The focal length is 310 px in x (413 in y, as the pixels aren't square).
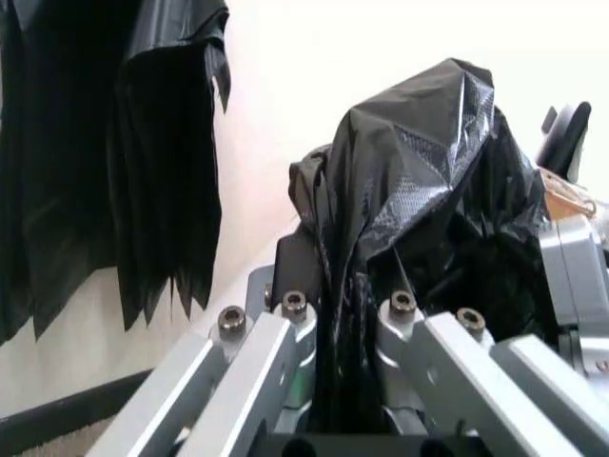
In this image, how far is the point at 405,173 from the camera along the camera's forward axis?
0.341ft

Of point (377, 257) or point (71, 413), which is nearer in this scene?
point (377, 257)

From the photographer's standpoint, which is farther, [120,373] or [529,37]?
[529,37]

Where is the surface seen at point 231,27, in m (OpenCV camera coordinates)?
(-0.090, -0.198, 0.395)

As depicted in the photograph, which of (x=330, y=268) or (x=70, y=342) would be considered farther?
(x=70, y=342)

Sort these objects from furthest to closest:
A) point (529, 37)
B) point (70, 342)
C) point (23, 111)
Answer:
point (529, 37)
point (70, 342)
point (23, 111)

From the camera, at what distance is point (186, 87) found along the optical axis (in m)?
0.289

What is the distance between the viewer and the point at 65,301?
335mm

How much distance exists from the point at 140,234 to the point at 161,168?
0.058 meters

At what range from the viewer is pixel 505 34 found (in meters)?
0.894

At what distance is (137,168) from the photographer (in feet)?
0.962

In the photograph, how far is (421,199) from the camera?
0.341ft

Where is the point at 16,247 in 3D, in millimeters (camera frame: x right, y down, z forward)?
(-246, 10, 264)

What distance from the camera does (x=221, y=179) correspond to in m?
0.468

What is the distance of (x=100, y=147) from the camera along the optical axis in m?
0.278

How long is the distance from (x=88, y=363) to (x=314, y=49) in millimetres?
488

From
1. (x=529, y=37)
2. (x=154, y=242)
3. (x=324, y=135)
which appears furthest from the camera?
(x=529, y=37)

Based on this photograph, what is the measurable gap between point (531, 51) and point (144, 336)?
1277mm

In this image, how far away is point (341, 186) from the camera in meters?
0.114

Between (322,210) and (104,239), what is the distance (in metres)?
0.329

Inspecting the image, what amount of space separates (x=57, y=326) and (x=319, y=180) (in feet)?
1.430

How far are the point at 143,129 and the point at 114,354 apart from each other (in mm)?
309

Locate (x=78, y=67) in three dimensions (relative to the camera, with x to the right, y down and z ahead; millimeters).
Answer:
(-174, -97, 238)
